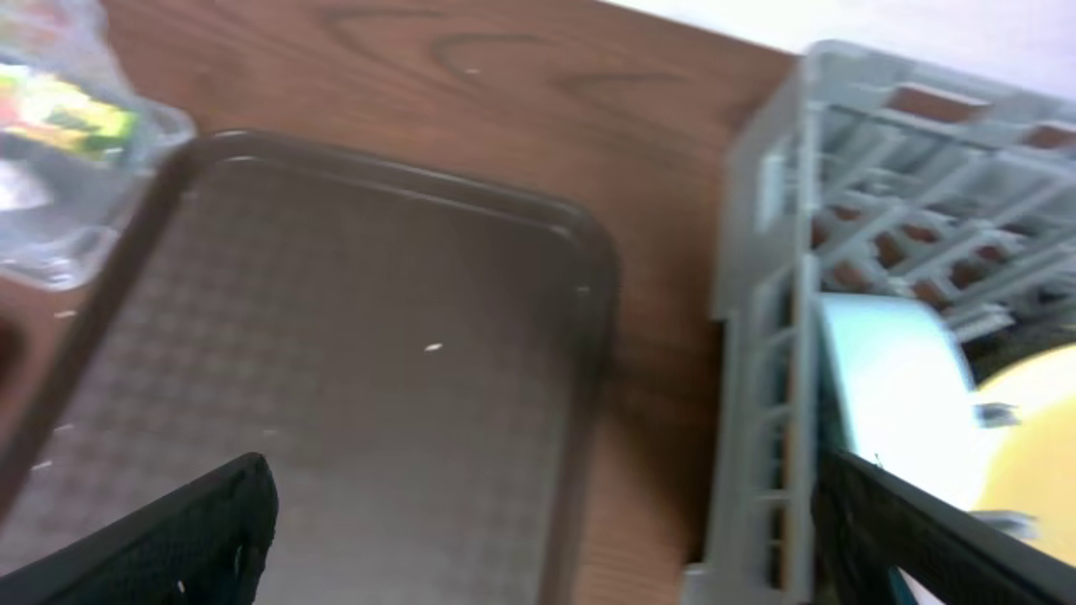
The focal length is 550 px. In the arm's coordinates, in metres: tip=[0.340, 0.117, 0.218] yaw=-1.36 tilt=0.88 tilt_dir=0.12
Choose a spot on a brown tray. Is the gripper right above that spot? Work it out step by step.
Brown tray: pixel (345, 318)
Going straight down, the gripper lands at: (491, 538)
Offset right in the image ~ -0.094 m
Offset up in the image ~ 0.121 m
Image right, in the arm's axes = (cos(yaw), sin(yaw)) = (cos(-1.36), sin(-1.36)) = (0.209, -0.978)
Image up, in the arm's axes = (-sin(yaw), cos(yaw)) = (0.978, 0.209)
Move = offset right * image right + offset up * image up = -0.094 * (0.209, -0.978) + 0.121 * (0.978, 0.209) = (0.099, 0.117) m
Goal = tip + move = (0.340, 0.117) + (0.099, 0.117) = (0.439, 0.234) m
Length of the move = sqrt(0.099**2 + 0.117**2) = 0.153 m
Lined up (within 0.02 m)? 0.153 >= 0.02, so no
